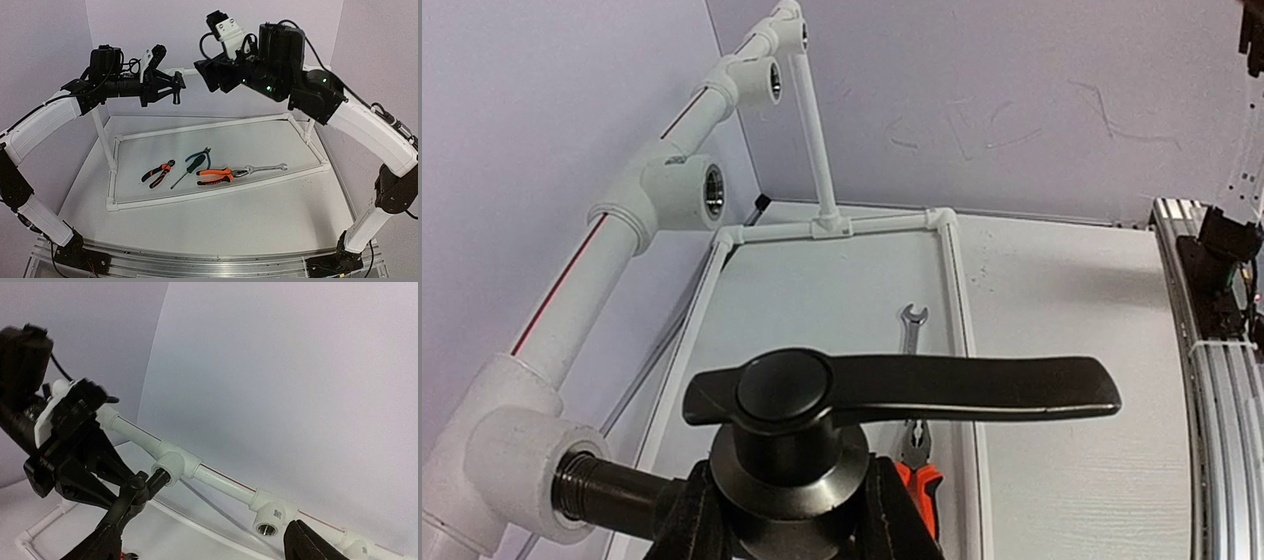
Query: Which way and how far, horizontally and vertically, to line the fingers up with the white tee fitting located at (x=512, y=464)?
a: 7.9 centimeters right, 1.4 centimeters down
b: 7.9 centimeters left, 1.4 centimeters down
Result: b
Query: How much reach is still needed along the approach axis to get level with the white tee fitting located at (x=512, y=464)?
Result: 0.7 centimeters
